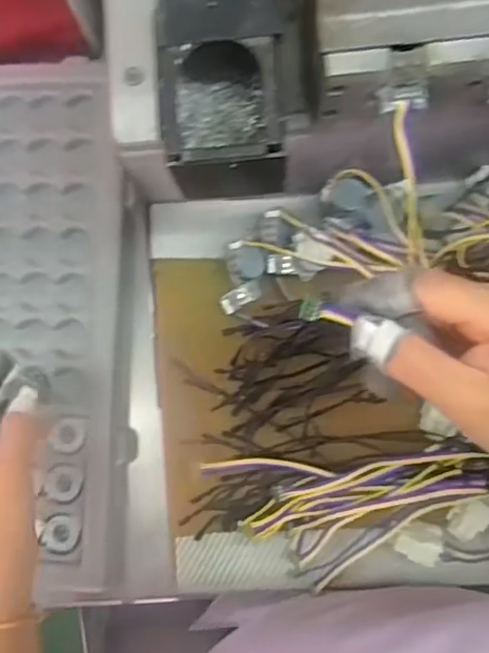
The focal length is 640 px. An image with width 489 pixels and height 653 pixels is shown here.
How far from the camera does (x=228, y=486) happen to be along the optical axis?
0.432m

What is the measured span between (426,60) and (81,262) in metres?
0.295

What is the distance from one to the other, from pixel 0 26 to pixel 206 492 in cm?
37.0

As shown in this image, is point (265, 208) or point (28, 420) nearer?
point (28, 420)

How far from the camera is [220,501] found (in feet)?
1.417

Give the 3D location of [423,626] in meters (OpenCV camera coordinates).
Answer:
(0.072, 0.123, 0.270)

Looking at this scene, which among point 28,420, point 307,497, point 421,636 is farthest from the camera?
point 307,497

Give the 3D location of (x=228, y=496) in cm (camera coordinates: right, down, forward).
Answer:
(-1.2, 11.6, 43.3)

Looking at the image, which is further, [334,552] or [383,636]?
[334,552]

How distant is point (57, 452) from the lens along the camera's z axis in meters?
0.461

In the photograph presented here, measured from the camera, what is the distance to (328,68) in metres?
0.281

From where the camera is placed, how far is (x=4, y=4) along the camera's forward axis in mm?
428

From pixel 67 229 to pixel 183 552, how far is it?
25.4 cm

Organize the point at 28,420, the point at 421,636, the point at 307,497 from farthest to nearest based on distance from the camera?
the point at 307,497 > the point at 28,420 > the point at 421,636

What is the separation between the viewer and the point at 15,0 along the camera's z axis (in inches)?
16.78

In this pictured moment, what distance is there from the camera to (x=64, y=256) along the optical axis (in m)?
0.485

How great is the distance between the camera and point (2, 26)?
0.459 meters

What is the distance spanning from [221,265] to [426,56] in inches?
7.62

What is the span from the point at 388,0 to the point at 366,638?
1.095 ft

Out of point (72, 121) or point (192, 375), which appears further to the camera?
point (72, 121)

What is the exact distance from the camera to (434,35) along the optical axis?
0.286 m

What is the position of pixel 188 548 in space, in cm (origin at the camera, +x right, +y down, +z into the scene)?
(-3.8, 14.8, 42.3)

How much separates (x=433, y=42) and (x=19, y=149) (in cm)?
33.9
